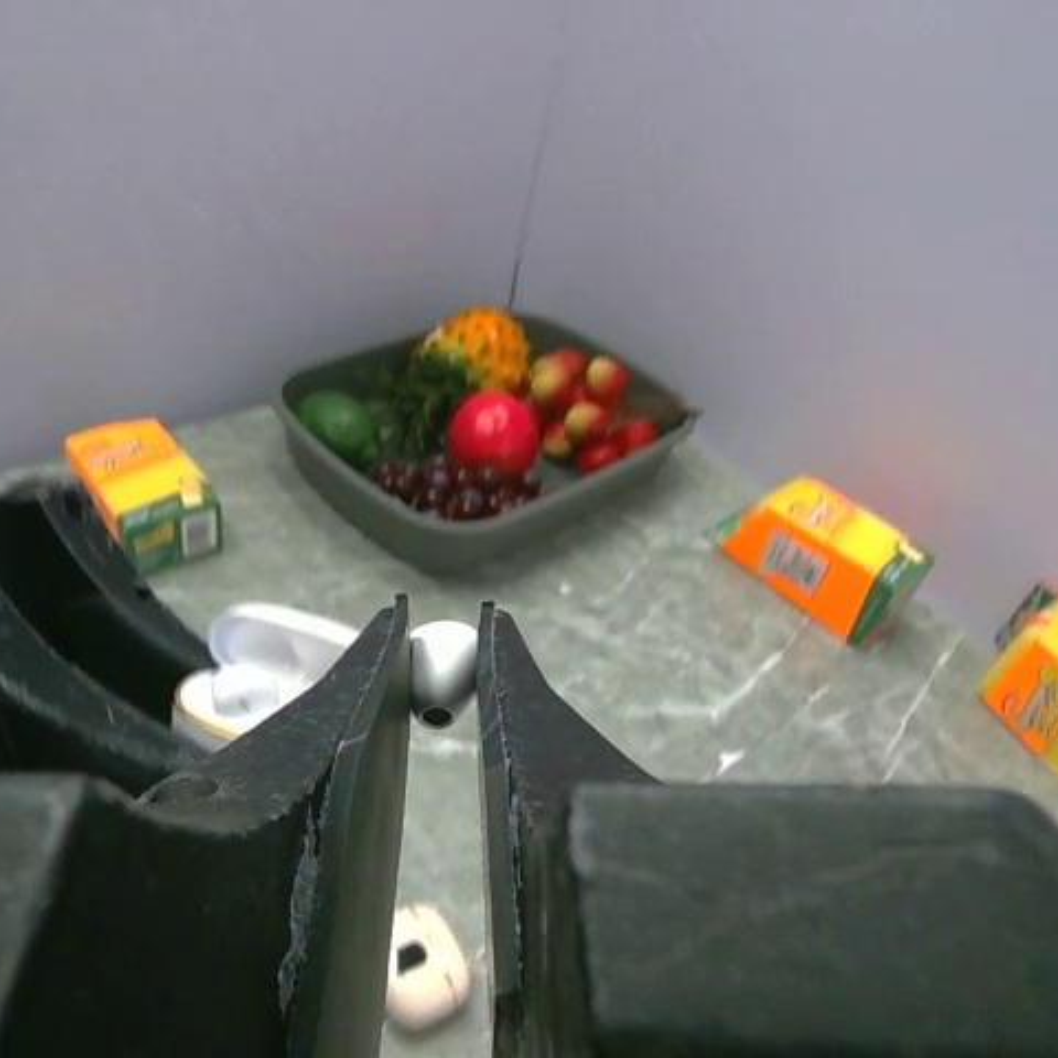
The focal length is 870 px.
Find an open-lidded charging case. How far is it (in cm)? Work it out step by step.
Location: (274, 651)
Opposite edges: (183, 733), (303, 613)
Size in pixels = √((303 − 183)² + (733 − 613)²) = 170 px
Real size ≈ 4.4 cm
Depth = focal length × real size / size in pixels = 870 × 4.4 / 170 = 22.5 cm
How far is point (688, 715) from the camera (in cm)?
59.8
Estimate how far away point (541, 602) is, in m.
0.66
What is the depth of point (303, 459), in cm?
70.6
